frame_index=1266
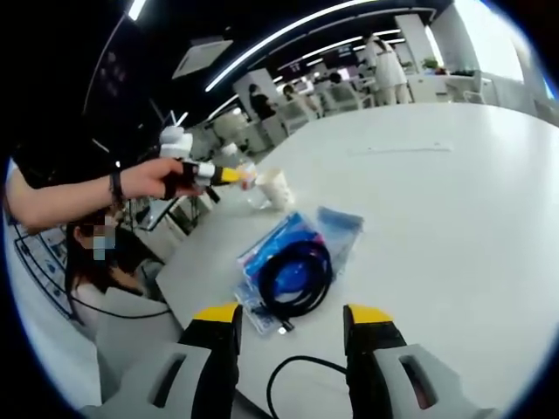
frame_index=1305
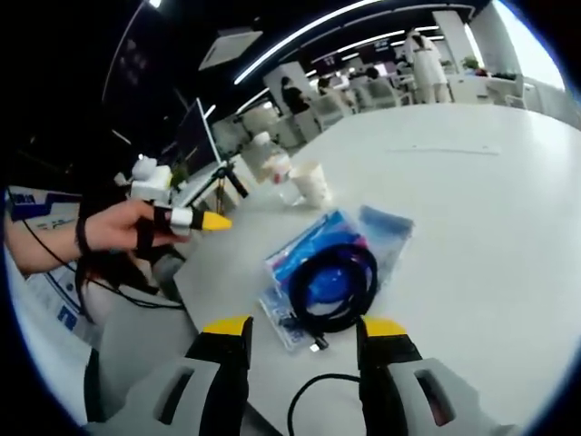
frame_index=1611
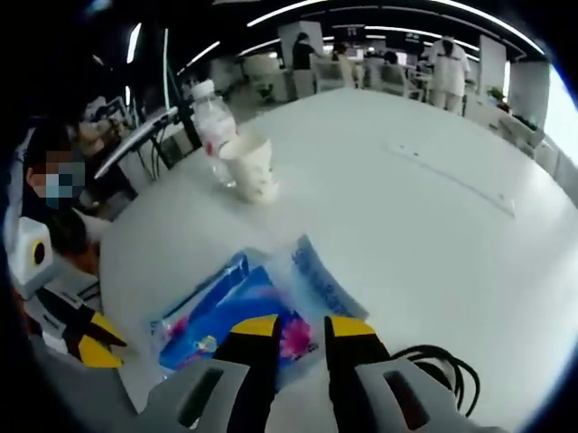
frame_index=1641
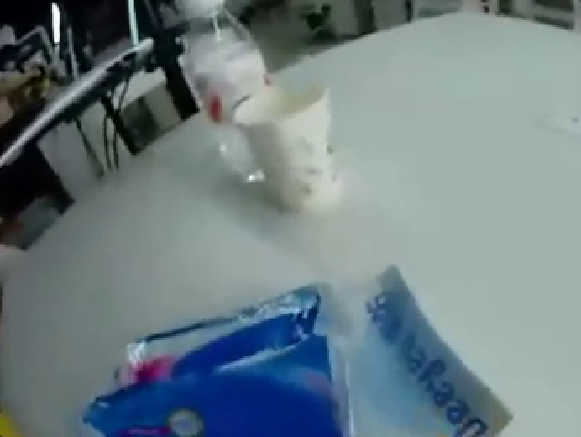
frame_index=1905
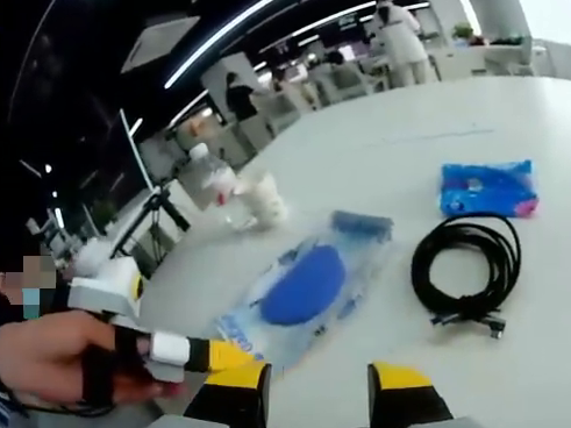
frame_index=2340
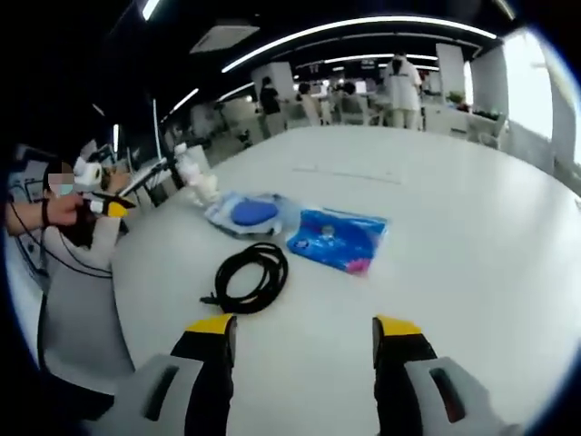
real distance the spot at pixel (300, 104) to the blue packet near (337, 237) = 2647 mm
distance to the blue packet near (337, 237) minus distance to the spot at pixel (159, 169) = -264 mm
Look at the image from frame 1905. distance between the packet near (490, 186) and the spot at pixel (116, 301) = 407 mm
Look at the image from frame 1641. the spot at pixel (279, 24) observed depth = 3971 mm
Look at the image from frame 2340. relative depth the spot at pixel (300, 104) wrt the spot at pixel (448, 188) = 1965 mm
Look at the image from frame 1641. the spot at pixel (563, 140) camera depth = 251 mm
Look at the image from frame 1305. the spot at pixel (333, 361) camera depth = 159 mm
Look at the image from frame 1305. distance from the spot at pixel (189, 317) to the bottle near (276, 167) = 374 mm
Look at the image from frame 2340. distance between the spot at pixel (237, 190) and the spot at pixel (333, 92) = 3151 mm
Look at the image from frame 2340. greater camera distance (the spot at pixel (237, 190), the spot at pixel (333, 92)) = The spot at pixel (333, 92)
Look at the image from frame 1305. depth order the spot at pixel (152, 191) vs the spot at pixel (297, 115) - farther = The spot at pixel (297, 115)
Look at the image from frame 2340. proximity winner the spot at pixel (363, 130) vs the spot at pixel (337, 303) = The spot at pixel (337, 303)
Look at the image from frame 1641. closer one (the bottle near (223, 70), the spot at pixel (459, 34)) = The bottle near (223, 70)
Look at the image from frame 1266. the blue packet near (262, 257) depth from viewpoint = 269 mm
